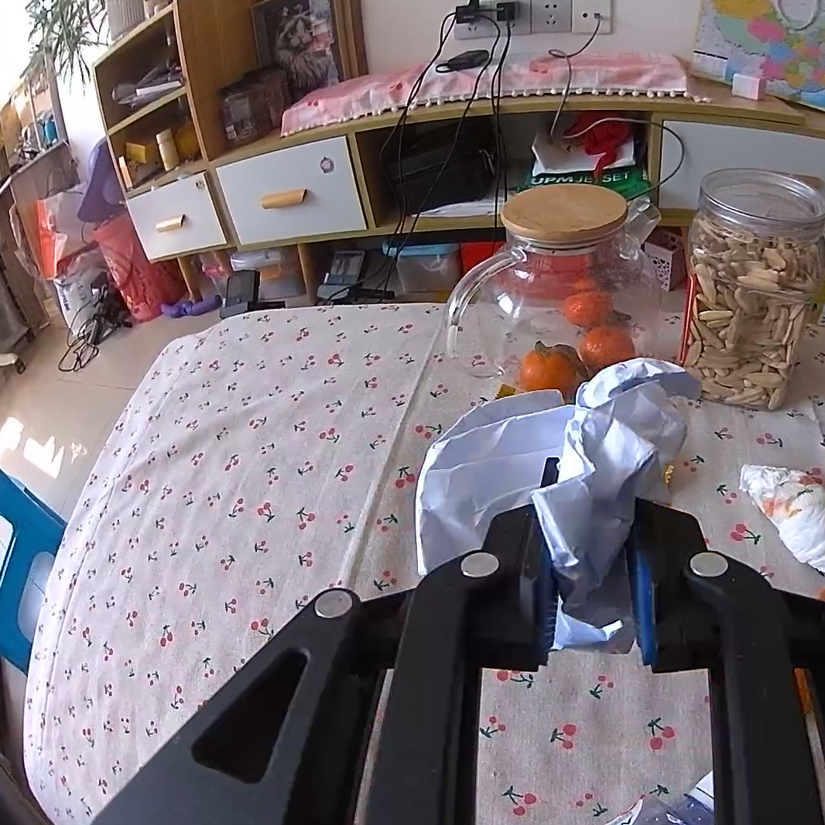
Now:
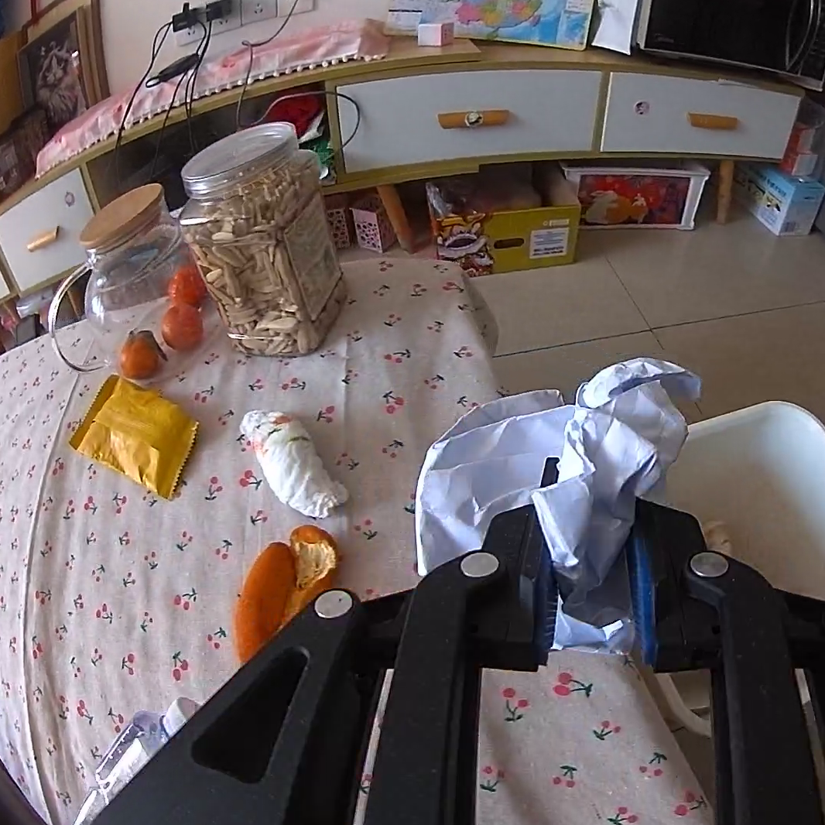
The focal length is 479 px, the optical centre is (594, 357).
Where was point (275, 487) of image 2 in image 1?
[799, 542]
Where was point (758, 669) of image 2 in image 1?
on the gripper
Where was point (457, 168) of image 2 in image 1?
hidden
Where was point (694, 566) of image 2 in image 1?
on the gripper
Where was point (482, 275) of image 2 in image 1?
hidden
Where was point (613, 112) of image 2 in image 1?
out of view
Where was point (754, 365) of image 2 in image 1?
out of view
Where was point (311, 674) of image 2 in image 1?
on the gripper
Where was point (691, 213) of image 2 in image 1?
out of view
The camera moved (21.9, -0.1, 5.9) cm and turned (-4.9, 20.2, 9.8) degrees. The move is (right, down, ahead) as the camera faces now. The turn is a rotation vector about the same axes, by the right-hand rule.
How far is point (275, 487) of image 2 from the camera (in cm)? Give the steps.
Same point in image 1: (799, 542)
Lens distortion: too large to triangulate
Depth by eye ≈ 21.5 cm
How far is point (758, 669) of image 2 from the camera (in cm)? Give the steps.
Same point in image 1: it moves with the camera, so can't triangulate
Depth by eye ≈ 5.2 cm
